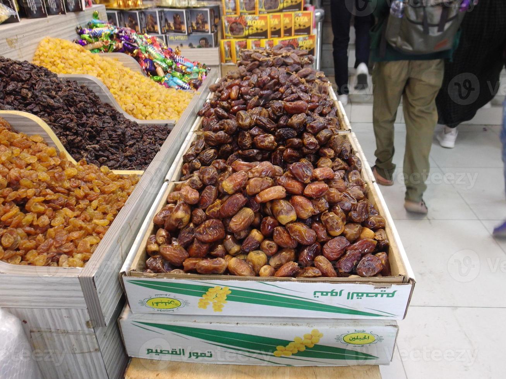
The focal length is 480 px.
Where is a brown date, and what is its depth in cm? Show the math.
Location: (211, 266)
Opposite edges: (194, 267), (227, 265)
Size in the image = √((227 - 194)² + (267 - 265)²) = 33 px
Real size ≈ 3.7 cm
Depth = focal length × real size / size in the image = 480 × 3.7 / 33 = 53.8 cm
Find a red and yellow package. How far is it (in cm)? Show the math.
Location: (246, 26)
Opposite edges: (223, 26), (268, 26)
Size in the image = 268 - 223 = 45 px
Real size ≈ 14.9 cm
Depth = focal length × real size / size in the image = 480 × 14.9 / 45 = 158.9 cm
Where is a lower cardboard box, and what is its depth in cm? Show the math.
Location: (258, 340)
Opposite edges: (123, 336), (394, 344)
Size in the image = √((394 - 123)² + (344 - 336)²) = 271 px
Real size ≈ 31.9 cm
Depth = focal length × real size / size in the image = 480 × 31.9 / 271 = 56.5 cm
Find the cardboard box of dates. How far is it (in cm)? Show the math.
Location: (269, 215)
Opposite edges: (151, 209), (392, 223)
Size in the image = √((392 - 151)² + (223 - 209)²) = 241 px
Real size ≈ 29.8 cm
Depth = focal length × real size / size in the image = 480 × 29.8 / 241 = 59.4 cm
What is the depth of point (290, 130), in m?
0.712
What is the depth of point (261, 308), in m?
0.553
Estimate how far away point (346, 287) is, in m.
0.533
